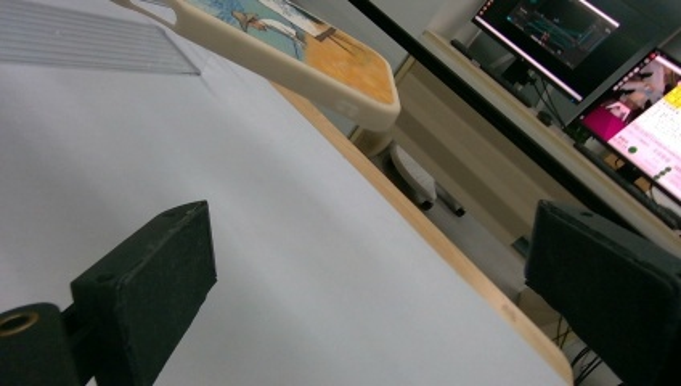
pixel (423, 336) or pixel (659, 187) farther away:
Pixel (659, 187).
distance from camera to pixel (424, 227):
0.50 m.
shallower of pixel (288, 274) and pixel (482, 71):
Pixel (288, 274).
